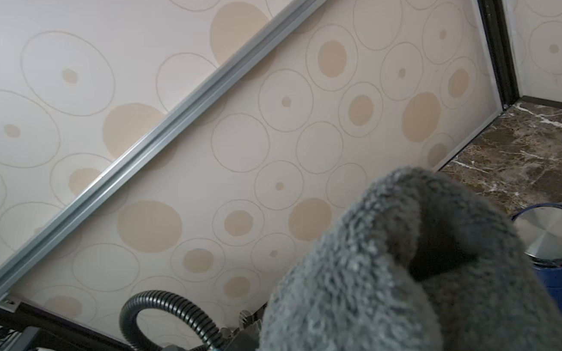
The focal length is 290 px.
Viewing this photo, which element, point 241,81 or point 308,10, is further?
point 241,81

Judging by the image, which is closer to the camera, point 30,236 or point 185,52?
point 185,52

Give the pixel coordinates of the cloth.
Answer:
(386, 328)

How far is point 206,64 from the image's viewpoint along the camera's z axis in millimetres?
507

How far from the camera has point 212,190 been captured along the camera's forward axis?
1.905 feet

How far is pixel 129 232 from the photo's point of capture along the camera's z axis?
0.575 meters

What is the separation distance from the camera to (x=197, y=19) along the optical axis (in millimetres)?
486

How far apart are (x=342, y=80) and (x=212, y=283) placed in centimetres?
48.6

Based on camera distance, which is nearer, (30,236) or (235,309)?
(30,236)

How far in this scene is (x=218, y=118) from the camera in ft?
1.771

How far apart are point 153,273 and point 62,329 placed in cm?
17.2

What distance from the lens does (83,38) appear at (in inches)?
18.44

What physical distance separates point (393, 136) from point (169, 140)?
17.46 inches

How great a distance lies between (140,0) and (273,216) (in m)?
0.393

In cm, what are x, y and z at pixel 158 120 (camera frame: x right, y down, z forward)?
(-19.3, -8.1, 52.0)

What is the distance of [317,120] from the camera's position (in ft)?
1.895

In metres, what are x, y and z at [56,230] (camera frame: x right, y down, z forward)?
(-0.359, 0.087, 0.530)

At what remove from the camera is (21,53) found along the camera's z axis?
1.517ft
